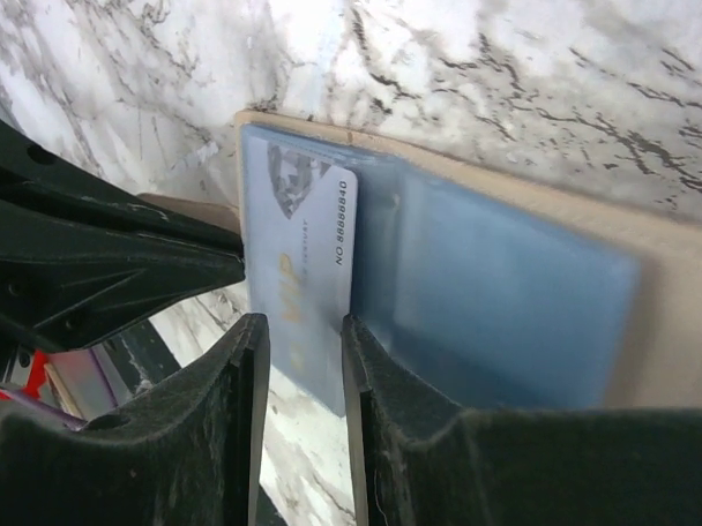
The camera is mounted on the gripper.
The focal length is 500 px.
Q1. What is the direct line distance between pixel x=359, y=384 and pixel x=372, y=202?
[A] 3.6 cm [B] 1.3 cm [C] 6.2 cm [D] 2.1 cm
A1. [C]

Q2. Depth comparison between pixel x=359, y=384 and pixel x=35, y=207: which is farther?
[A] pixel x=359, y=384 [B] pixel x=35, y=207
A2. [B]

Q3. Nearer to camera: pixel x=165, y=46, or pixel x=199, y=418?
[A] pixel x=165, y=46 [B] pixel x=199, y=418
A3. [B]

